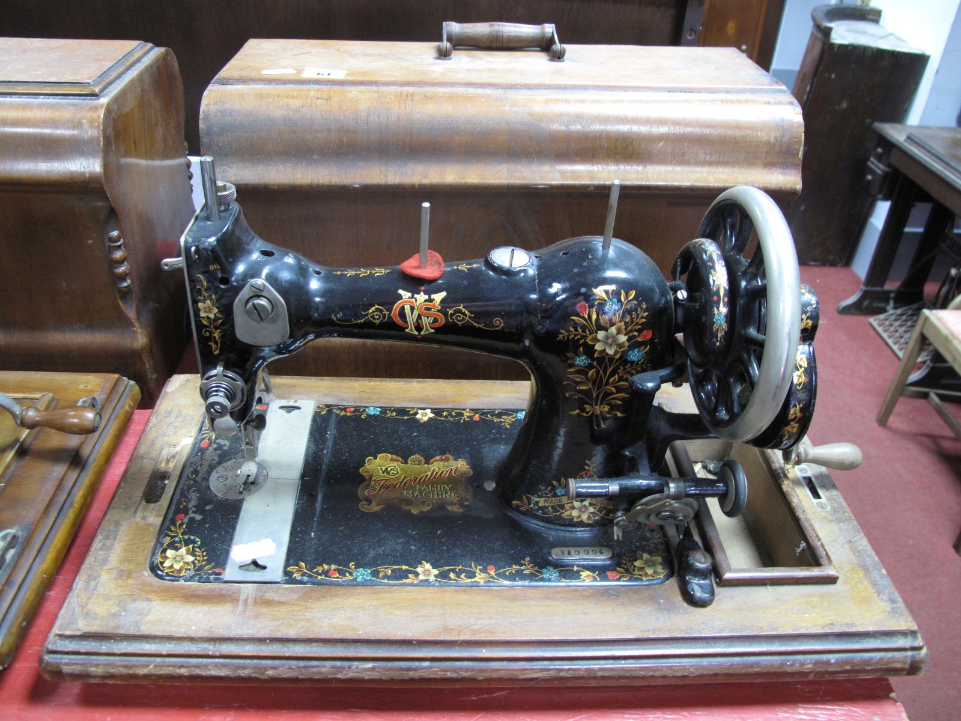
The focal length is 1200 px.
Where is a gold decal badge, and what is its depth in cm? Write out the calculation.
Position in the image: (415, 483)
Opposite edges: (360, 483), (470, 485)
Apparent size = √((470 - 360)² + (485 - 483)²) = 110 px
Physical size ≈ 7.6 cm
Depth = focal length × physical size / apparent size = 1200 × 7.6 / 110 = 82.9 cm
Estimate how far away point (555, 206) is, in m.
0.950
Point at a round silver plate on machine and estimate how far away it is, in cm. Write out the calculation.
Position in the image: (238, 479)
Opposite edges: (211, 483), (266, 475)
Apparent size = √((266 - 211)² + (483 - 475)²) = 56 px
Physical size ≈ 3.8 cm
Depth = focal length × physical size / apparent size = 1200 × 3.8 / 56 = 81.4 cm
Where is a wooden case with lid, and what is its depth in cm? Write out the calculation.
Position in the image: (485, 155)
Opposite edges: (220, 174), (802, 136)
Apparent size = √((802 - 220)² + (174 - 136)²) = 583 px
Physical size ≈ 45.4 cm
Depth = focal length × physical size / apparent size = 1200 × 45.4 / 583 = 93.4 cm
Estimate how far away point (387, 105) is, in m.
0.920
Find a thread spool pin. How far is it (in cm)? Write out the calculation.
Position in the image: (610, 217)
Opposite edges: (603, 258), (616, 179)
Apparent size = √((616 - 603)² + (258 - 179)²) = 80 px
Physical size ≈ 4.8 cm
Depth = focal length × physical size / apparent size = 1200 × 4.8 / 80 = 72.0 cm
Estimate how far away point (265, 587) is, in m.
0.748
